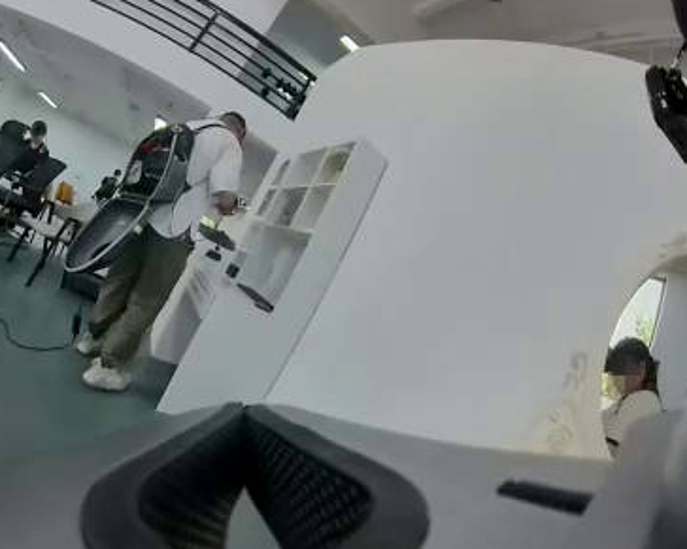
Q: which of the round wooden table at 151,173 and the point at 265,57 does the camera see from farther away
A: Can't see any round wooden table
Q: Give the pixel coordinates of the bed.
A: No bed visible
